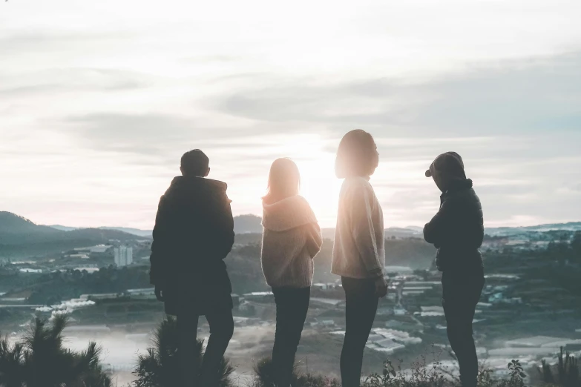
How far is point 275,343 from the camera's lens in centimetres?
539

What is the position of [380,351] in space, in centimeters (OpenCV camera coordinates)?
(484, 854, 3406)

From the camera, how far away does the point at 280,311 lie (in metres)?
5.34

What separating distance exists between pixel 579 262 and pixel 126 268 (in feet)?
172

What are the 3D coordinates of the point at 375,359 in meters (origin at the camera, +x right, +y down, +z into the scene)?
(3.97, 7.72, 29.41)

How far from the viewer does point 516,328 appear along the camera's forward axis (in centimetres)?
6041

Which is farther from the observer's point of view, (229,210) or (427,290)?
(427,290)

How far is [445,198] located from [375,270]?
0.92 m

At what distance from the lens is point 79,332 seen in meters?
49.5

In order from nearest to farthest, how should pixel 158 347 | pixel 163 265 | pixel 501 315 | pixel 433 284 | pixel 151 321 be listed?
pixel 163 265 < pixel 158 347 < pixel 151 321 < pixel 501 315 < pixel 433 284

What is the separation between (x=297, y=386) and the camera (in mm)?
6891

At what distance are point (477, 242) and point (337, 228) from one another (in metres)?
1.16

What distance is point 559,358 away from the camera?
7227 mm

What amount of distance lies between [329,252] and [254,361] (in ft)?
151

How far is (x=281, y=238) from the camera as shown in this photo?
17.8 feet

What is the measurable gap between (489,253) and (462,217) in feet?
233

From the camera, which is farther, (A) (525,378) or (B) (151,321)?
(B) (151,321)

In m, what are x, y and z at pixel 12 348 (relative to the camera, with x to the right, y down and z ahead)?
(-2.95, 1.64, 6.71)

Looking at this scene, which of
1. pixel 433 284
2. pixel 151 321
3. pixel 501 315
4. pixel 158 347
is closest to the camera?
pixel 158 347

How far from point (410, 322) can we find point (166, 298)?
2148 inches

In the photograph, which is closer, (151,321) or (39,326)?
(39,326)

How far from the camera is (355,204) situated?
5164mm

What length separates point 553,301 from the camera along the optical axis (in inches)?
2581
